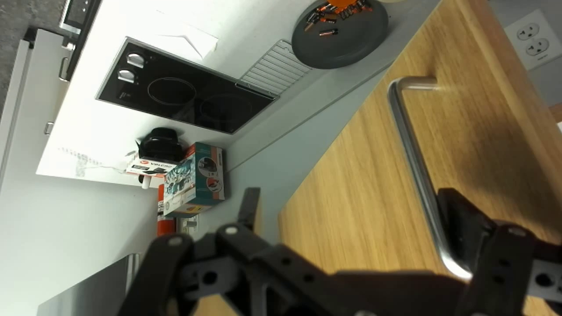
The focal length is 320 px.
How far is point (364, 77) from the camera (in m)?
0.932
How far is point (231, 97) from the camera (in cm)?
107.5
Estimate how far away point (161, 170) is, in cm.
140.4
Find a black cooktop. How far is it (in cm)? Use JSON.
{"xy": [156, 84], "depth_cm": 96.9}
